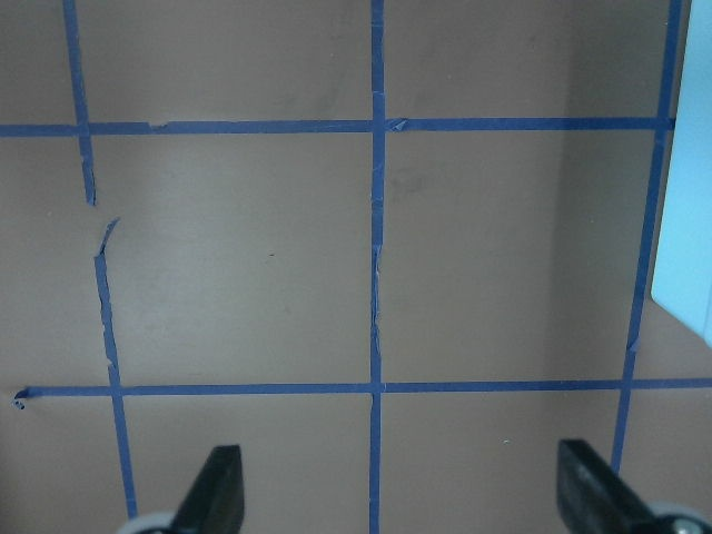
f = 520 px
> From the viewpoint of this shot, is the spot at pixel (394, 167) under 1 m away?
yep
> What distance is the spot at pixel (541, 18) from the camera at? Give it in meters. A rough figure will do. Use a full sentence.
Relative to the camera, the spot at pixel (541, 18) sits at a depth of 0.41 m.
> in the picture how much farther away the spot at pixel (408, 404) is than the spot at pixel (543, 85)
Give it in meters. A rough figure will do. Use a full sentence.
From the camera, the spot at pixel (408, 404) is more distant than the spot at pixel (543, 85) by 0.07 m.
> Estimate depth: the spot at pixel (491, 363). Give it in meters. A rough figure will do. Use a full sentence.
The distance between the camera and the spot at pixel (491, 363) comes out to 0.49 m.
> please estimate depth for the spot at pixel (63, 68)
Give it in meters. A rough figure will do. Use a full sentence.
The camera is separated from the spot at pixel (63, 68) by 0.42 m.
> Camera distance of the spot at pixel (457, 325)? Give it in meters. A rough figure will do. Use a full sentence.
The depth of the spot at pixel (457, 325) is 0.48 m.
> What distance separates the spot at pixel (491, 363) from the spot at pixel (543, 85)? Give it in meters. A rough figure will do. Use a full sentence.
The spot at pixel (491, 363) and the spot at pixel (543, 85) sit about 0.25 m from each other.
